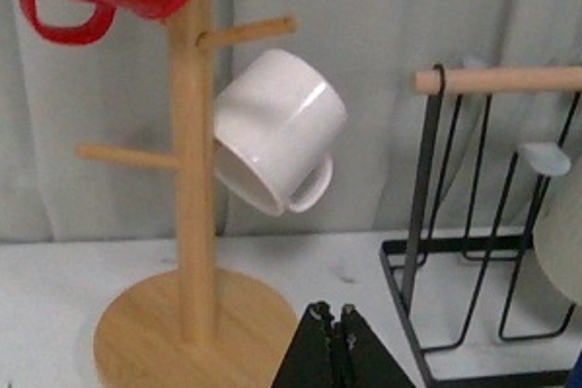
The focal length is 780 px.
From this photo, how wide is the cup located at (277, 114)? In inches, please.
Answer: Close to 3 in.
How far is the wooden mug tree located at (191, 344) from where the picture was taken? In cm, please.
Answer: Somewhere near 46 cm.
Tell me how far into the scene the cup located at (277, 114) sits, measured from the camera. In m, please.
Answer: 0.41 m from the camera.
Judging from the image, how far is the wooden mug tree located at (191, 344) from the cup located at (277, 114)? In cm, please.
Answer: Looks like 15 cm.
